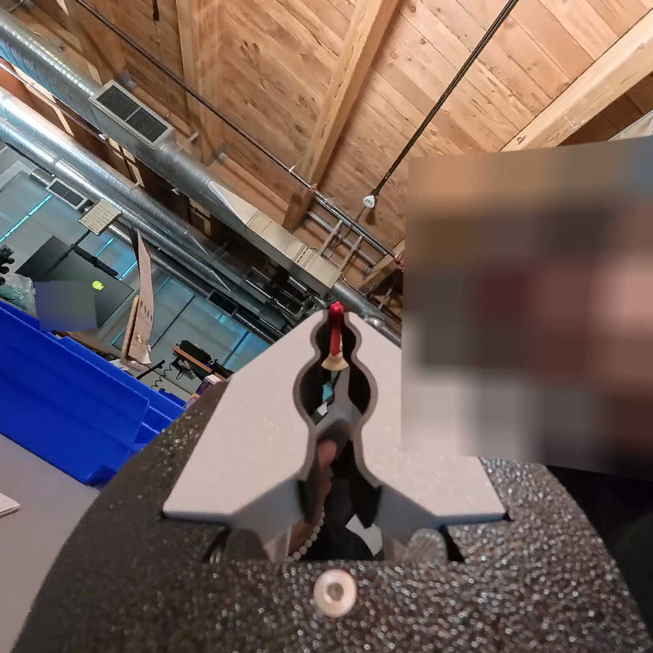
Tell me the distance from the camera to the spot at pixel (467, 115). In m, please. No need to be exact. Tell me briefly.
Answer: It's 2.6 m away.
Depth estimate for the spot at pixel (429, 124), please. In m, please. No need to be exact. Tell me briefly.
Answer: Maybe 2.9 m.
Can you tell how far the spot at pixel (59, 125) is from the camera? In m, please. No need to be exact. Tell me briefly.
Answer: Looks like 5.3 m.
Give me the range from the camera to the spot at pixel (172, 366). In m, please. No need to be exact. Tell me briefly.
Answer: That's 3.1 m.
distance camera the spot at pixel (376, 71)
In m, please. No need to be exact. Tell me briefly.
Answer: It's roughly 2.8 m from the lens.
